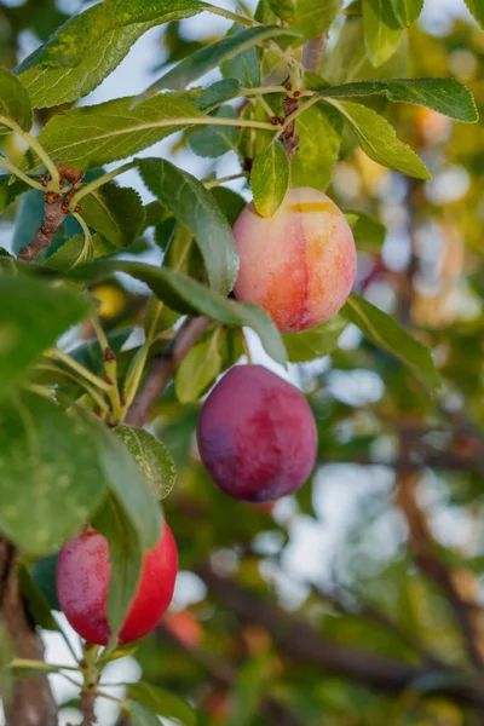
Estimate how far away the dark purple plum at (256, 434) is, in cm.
56.5
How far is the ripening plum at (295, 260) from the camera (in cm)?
51.6
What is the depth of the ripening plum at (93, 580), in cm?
51.0
